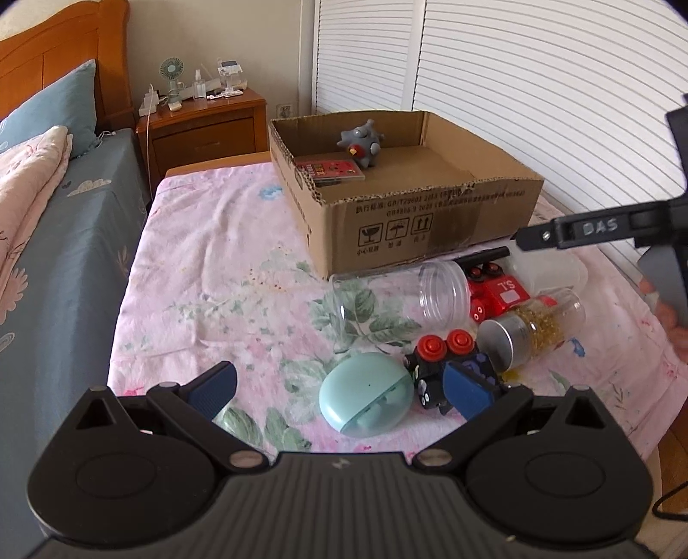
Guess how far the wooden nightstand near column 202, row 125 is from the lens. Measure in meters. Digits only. 0.937
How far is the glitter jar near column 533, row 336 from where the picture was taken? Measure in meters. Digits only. 0.190
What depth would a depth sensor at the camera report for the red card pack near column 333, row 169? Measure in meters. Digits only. 0.365
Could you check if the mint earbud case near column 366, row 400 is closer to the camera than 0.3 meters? yep
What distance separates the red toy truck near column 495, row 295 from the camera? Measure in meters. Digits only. 0.230
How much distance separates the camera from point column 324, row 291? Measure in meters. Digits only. 0.260
